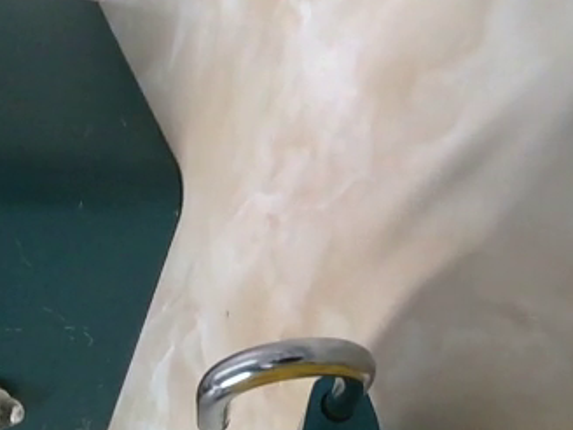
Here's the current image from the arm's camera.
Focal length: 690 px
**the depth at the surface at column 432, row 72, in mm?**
108 mm

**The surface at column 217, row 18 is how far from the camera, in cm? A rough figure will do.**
17 cm

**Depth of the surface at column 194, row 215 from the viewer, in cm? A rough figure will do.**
18 cm

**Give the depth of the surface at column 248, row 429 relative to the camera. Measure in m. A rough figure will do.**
0.16 m

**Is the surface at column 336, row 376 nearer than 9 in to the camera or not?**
yes

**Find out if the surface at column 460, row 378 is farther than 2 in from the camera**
yes

